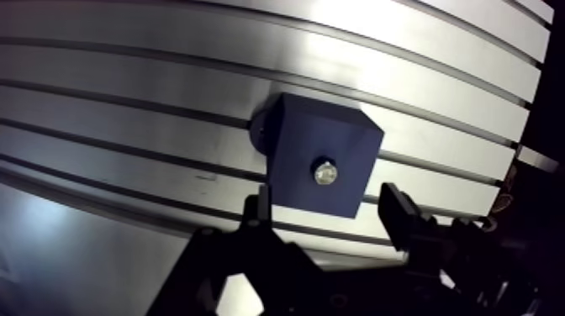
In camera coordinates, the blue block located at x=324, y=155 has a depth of 229 mm.
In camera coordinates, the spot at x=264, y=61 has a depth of 272 mm.
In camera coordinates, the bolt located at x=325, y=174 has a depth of 226 mm.
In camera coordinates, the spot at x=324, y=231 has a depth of 345 mm.
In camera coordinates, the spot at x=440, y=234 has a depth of 123 mm.
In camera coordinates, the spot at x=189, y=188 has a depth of 321 mm.
